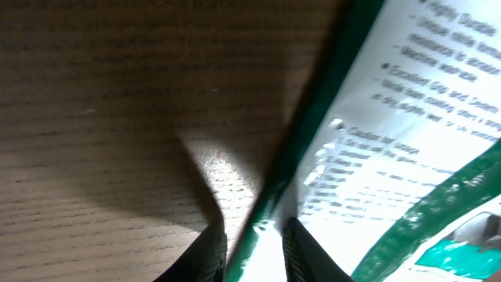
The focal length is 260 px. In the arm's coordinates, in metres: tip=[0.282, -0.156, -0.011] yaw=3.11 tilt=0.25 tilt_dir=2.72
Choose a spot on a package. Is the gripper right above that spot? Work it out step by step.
Package: pixel (383, 180)
Where the gripper would land: (249, 231)
Error right in the image ≈ 0.044 m
Error up in the image ≈ 0.022 m
Image right, in the arm's axes = (cos(yaw), sin(yaw)) = (cos(3.11), sin(3.11)) = (-1.000, 0.032)
Image up, in the arm's axes = (-sin(yaw), cos(yaw)) = (-0.032, -1.000)
Move = error right × image right + error up × image up = 0.044 × (-1.000, 0.032) + 0.022 × (-0.032, -1.000) = (-0.045, -0.021) m
Target = tip + move = (0.282, -0.156) + (-0.045, -0.021) = (0.237, -0.177) m
Length of the move = √((-0.045)² + (-0.021)²) = 0.050 m
Lined up (within 0.02 m)? 0.050 ≥ 0.02, so no
